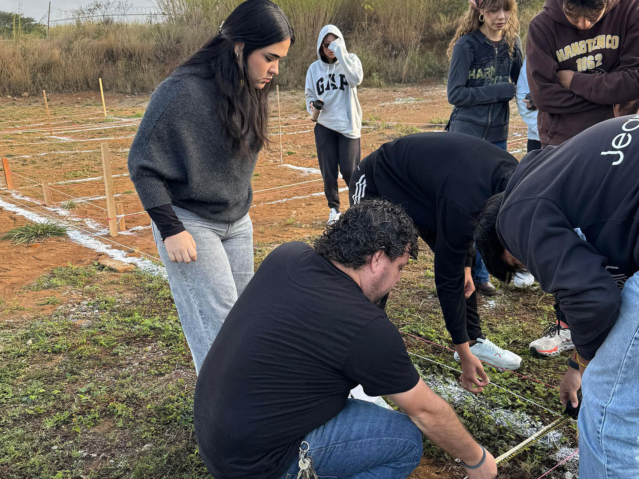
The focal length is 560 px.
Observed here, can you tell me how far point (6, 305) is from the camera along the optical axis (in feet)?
13.8

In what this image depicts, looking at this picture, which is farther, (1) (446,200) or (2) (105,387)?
(2) (105,387)

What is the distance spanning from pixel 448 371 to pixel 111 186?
377cm

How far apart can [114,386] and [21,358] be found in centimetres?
76

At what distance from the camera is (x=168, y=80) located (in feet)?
6.97

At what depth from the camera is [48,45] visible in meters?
21.4

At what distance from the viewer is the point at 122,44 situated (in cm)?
2155

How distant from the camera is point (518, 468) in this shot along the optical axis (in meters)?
2.47

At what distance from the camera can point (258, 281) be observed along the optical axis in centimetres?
180

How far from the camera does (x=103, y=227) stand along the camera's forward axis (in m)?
6.18

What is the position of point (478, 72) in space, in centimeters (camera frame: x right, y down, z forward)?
(110, -116, 392)

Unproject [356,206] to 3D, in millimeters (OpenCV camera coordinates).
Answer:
(128, -114, 1948)

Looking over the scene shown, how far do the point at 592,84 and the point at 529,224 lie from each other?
1.75m

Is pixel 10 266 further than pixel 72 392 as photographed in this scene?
Yes

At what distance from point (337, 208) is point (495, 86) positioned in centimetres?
217

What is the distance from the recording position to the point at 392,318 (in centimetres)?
384

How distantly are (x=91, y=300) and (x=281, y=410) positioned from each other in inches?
118

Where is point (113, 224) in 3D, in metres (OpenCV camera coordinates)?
(-2.14, -0.15, 5.78)

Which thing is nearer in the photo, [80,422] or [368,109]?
[80,422]

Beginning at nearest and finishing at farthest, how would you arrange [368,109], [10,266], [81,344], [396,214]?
[396,214] < [81,344] < [10,266] < [368,109]

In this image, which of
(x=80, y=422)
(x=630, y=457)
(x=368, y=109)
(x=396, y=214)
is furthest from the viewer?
(x=368, y=109)

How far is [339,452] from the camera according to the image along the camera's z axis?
1.86 meters

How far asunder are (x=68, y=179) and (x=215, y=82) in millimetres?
7171
